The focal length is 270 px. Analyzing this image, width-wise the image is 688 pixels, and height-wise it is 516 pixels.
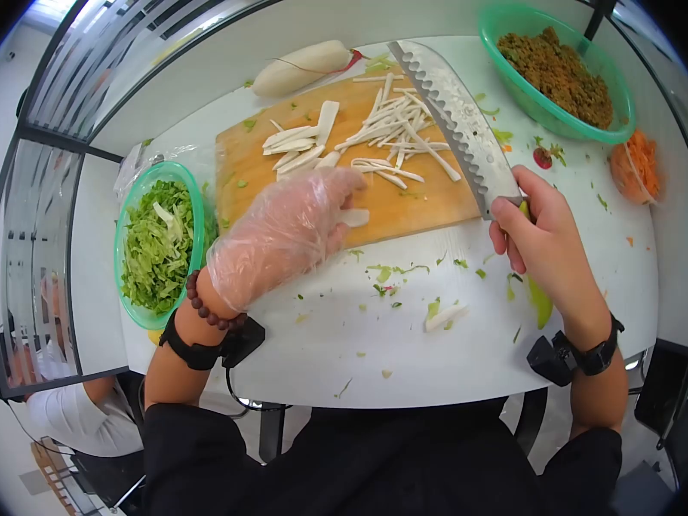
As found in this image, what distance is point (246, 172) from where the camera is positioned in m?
0.321

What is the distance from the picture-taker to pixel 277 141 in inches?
11.58

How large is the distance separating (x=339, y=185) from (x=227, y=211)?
186mm

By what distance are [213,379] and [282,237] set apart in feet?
0.915

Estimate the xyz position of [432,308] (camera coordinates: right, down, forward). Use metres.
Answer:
(0.093, 0.052, 0.263)

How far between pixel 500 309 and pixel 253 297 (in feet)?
0.803

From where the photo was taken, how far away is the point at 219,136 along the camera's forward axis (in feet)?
1.125

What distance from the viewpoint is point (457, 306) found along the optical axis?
10.10 inches

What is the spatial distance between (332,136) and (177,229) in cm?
22.0

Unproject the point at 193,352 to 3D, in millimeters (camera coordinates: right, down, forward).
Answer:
(-145, 90, 214)

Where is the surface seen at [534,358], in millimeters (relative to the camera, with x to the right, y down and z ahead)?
(191, 96, 198)

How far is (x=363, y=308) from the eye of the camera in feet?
0.931

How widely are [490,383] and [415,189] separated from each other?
225 millimetres

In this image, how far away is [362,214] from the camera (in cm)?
26.6

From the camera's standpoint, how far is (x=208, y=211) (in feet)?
1.041

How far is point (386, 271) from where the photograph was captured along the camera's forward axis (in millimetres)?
281

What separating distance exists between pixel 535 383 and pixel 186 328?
0.379 metres

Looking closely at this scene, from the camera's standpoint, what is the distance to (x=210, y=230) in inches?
12.04
